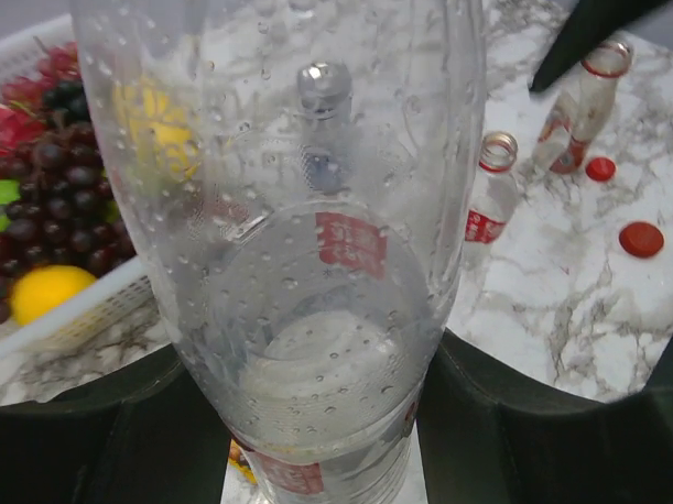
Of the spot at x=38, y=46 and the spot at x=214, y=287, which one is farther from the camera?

The spot at x=38, y=46

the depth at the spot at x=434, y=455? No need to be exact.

Around 10 centimeters

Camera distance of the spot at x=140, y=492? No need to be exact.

Around 7 centimeters

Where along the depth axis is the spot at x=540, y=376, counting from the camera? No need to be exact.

Around 38 centimeters

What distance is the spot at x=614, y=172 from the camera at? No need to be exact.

Around 48 centimeters

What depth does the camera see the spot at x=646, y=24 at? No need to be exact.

Around 64 centimeters

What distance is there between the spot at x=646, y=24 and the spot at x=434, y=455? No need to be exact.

Around 79 centimeters

